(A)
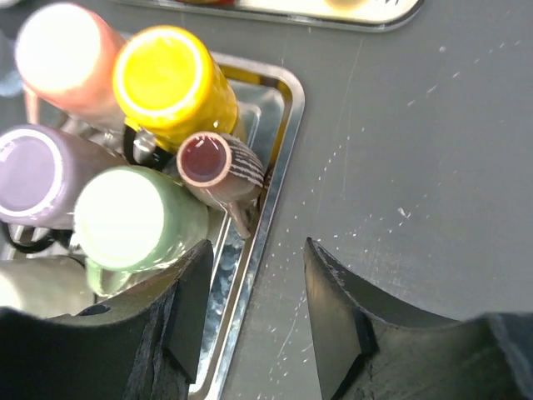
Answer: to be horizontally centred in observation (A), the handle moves right.
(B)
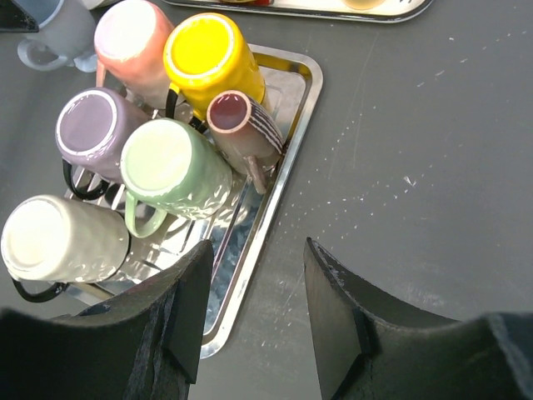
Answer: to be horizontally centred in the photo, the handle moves right.
